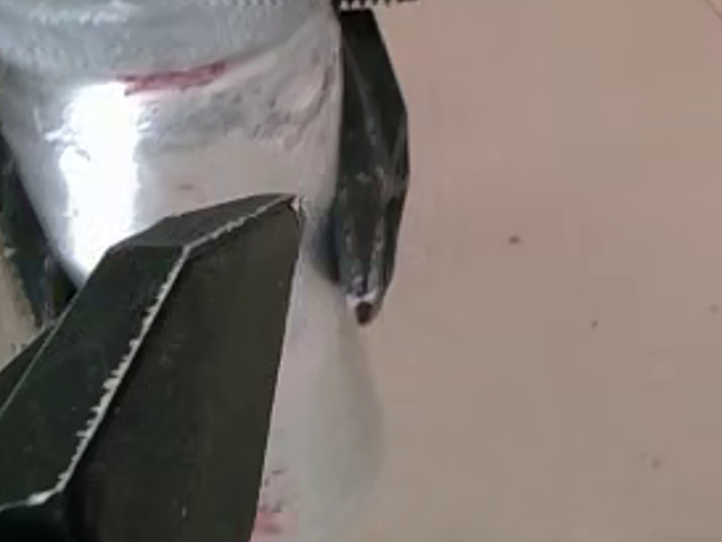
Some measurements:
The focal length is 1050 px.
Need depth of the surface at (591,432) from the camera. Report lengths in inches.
13.1

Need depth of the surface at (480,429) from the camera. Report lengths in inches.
13.3

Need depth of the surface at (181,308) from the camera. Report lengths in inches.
3.1

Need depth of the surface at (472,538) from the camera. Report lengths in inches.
12.2

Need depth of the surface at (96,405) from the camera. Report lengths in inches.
2.7

